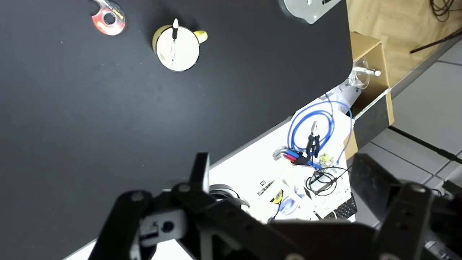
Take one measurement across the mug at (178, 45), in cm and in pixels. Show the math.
True span ≈ 9.5 cm
Edges: (173, 70), (182, 26)
Apparent span = √((182 - 173)² + (70 - 26)²) = 45 px
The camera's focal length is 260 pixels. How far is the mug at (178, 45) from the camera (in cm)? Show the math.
Distance = focal length · true span / apparent span = 260 · 9.5 / 45 = 54.9 cm
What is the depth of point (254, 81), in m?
0.779
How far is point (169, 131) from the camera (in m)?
0.733
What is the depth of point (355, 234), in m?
0.090
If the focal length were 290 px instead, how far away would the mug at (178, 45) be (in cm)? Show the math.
Distance = focal length · true span / apparent span = 290 · 9.5 / 45 = 61.2 cm
